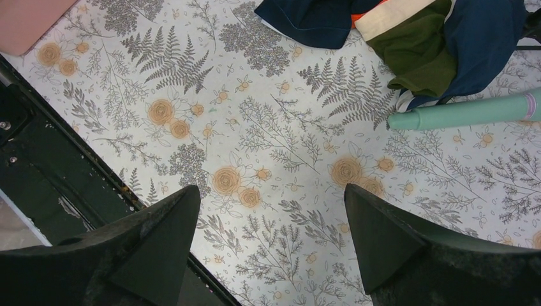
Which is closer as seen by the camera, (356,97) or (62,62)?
(356,97)

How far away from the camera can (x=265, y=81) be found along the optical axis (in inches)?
16.30

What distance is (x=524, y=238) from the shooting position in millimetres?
366

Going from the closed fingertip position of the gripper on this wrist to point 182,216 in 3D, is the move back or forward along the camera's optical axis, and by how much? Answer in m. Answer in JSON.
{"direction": "back", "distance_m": 0.028}

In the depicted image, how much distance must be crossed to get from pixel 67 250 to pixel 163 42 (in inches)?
17.38

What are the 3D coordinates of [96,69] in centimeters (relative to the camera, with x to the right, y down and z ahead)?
(-28.0, -13.8, 43.4)

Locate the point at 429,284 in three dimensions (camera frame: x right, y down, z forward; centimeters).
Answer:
(3.9, 3.2, 6.9)

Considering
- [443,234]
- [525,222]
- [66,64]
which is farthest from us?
[66,64]

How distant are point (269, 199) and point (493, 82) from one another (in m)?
0.361

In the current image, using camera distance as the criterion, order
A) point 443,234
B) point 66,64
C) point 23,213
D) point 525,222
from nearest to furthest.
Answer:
point 443,234 < point 525,222 < point 23,213 < point 66,64

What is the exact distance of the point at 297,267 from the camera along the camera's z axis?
0.380 metres

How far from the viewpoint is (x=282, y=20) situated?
385mm

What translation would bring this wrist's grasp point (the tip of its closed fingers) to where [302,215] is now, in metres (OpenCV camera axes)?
(0.042, 0.066, 0.239)

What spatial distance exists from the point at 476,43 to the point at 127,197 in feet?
1.635

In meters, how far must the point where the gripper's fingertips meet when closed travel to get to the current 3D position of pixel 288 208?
0.249

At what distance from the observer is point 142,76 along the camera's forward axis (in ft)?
1.403

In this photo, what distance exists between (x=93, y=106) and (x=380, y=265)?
472 mm

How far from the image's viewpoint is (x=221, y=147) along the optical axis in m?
0.407

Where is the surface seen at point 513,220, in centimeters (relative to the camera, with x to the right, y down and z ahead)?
(32.6, 8.7, 37.0)

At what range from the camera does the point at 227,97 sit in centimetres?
41.5

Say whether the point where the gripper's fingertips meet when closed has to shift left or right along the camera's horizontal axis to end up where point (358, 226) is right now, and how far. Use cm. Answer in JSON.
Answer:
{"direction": "right", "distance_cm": 4.0}

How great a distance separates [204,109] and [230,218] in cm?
16.7

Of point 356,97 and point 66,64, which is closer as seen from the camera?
point 356,97

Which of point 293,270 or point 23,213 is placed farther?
point 23,213

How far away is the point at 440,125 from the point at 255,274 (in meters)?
0.326

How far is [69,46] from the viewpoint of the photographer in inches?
17.38

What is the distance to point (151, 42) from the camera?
433mm
